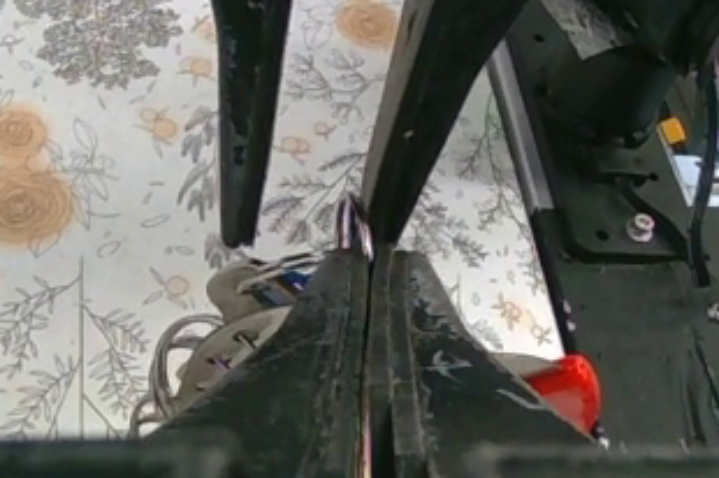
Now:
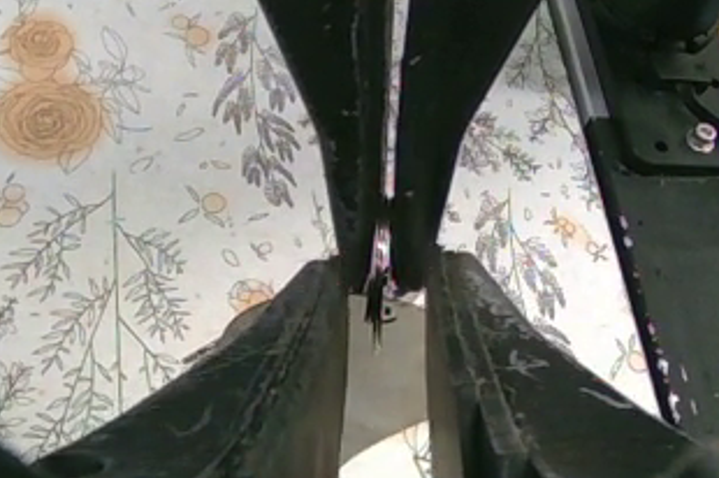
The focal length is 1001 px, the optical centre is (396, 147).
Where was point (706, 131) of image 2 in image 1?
[644, 221]
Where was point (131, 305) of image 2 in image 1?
[95, 382]
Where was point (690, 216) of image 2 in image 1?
[629, 302]
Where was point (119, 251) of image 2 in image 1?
[85, 331]
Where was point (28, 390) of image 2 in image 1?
out of view
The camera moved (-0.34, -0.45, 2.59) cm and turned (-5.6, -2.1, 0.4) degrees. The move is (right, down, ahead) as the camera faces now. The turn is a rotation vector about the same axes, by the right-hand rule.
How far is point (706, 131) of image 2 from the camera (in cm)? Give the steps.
In image 1: (644, 221)
Lens distortion: small
Without the rotation = (644, 221) rotated by (5.6, 2.1, -0.4) degrees = (683, 121)
Shift in x = 683 - 706 = -23 px
Pixels from centre = 683 - 396 = 287 px
Depth = (focal length * move right - pixels from centre * move ahead) / shift = (1001 * (-0.34) - 287 * 2.59) / (-23) = (-340.34 - 743.33) / (-23) = -1083.67 / (-23) = 47.1 cm
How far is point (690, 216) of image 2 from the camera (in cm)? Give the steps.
In image 1: (629, 302)
Lens distortion: small
Without the rotation = (629, 302) rotated by (5.6, 2.1, -0.4) degrees = (666, 202)
Shift in x = 666 - 690 = -24 px
Pixels from centre = 666 - 396 = 270 px
Depth = (focal length * move right - pixels from centre * move ahead) / shift = (1001 * (-0.34) - 270 * 2.59) / (-24) = (-340.34 - 699.3) / (-24) = -1039.64 / (-24) = 43.3 cm
